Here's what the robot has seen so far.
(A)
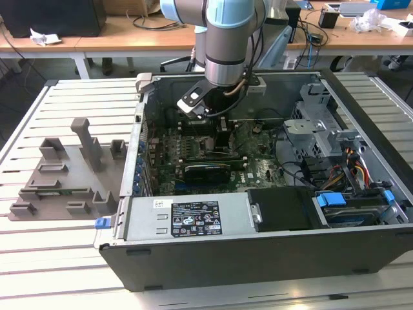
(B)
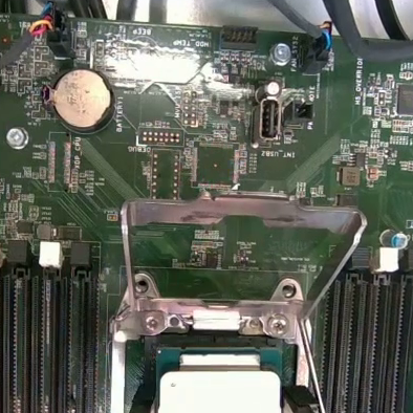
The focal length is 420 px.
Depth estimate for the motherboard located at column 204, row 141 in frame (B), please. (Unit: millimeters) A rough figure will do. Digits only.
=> 155
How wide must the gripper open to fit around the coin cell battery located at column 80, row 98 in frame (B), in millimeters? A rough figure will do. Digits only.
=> 22
